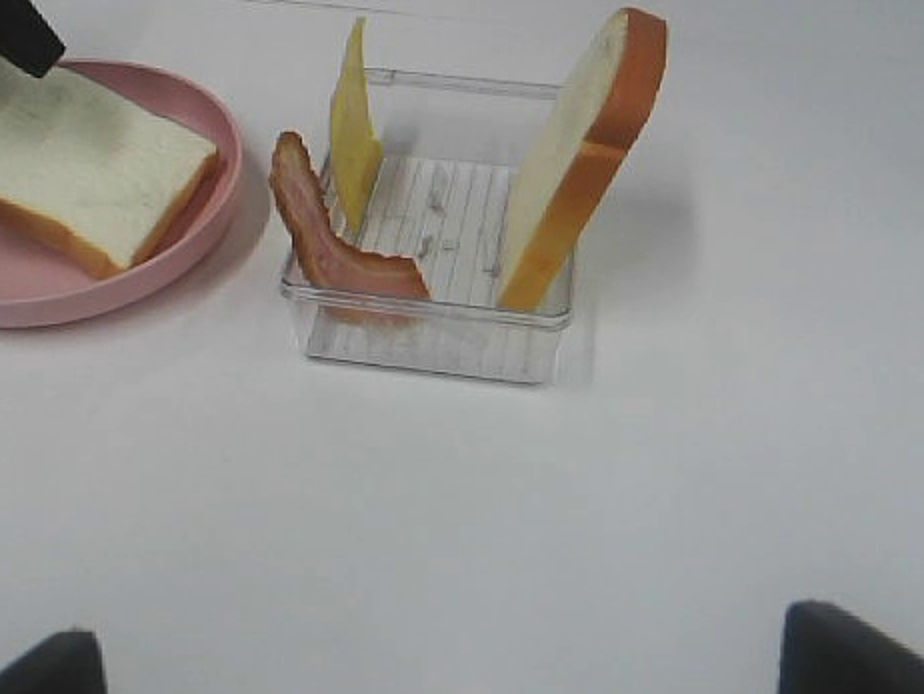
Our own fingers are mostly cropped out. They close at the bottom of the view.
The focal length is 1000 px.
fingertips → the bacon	0.364 meters
